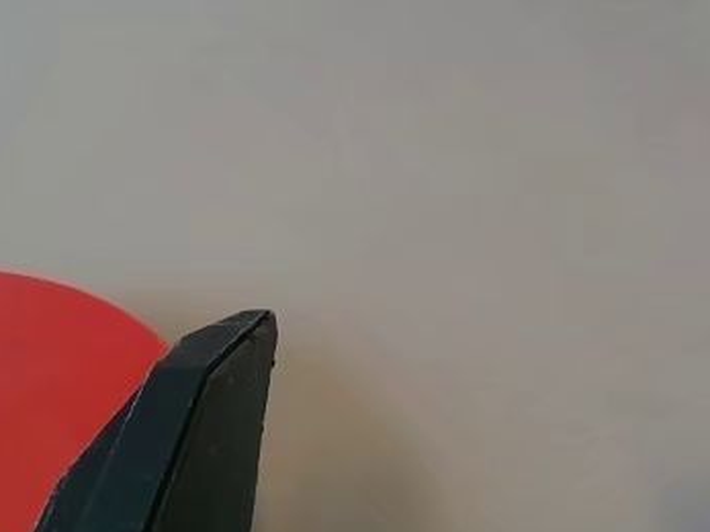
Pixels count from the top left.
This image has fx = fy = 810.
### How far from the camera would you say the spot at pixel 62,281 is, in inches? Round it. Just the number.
9

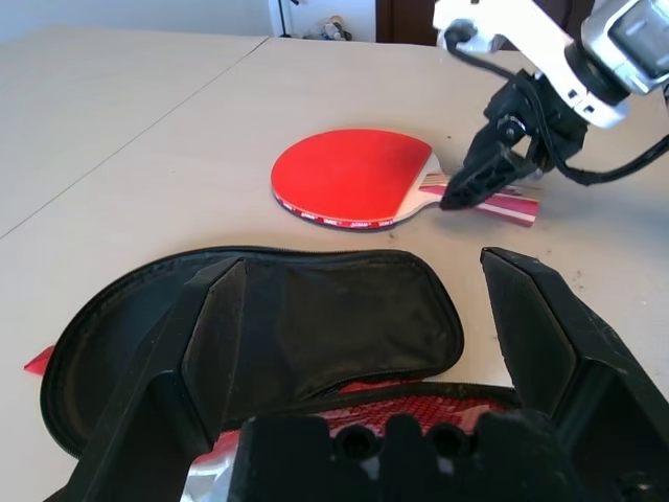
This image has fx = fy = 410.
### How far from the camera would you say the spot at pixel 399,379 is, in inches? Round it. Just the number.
10

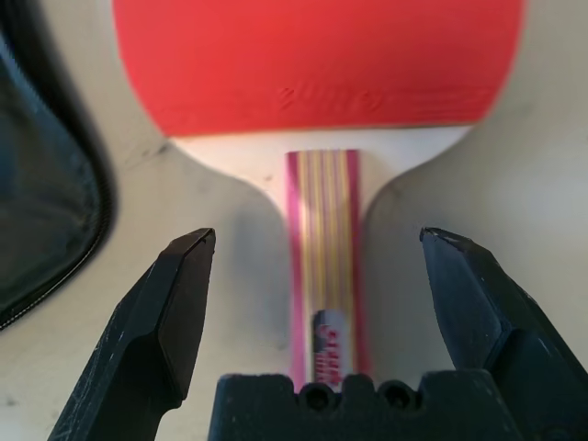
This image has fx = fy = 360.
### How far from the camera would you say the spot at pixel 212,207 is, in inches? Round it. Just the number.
6

